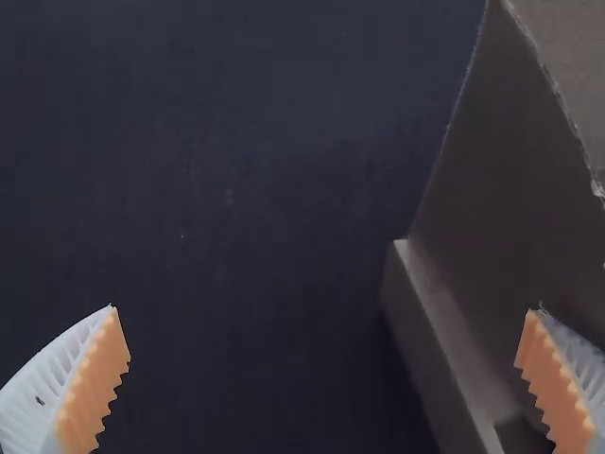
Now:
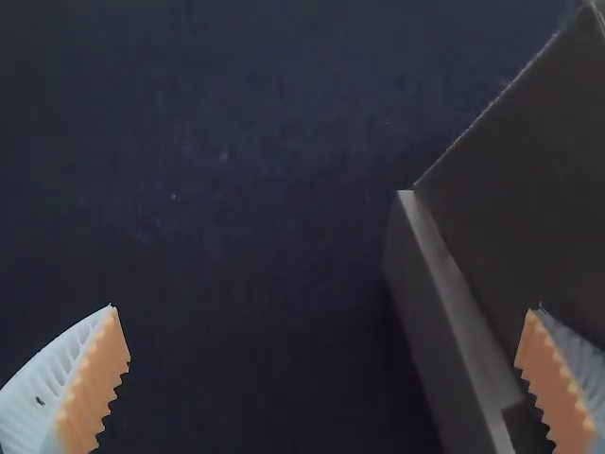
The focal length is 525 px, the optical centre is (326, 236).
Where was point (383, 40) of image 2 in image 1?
[382, 77]
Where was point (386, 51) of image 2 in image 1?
[384, 89]
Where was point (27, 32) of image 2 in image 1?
[30, 64]
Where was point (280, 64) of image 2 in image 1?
[281, 104]
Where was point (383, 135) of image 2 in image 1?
[382, 176]
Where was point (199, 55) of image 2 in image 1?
[202, 94]
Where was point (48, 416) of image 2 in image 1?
on the gripper
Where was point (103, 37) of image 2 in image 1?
[106, 72]
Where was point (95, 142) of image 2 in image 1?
[103, 182]
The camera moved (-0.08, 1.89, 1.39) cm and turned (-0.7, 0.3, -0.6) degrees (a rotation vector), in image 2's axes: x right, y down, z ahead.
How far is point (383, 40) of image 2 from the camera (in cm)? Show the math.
Same point in image 1: (382, 77)
Lens distortion: too large to triangulate
Depth by eye ≈ 31.9 cm
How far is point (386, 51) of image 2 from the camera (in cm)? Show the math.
Same point in image 1: (384, 89)
Lens distortion: too large to triangulate
Depth by eye ≈ 31.5 cm
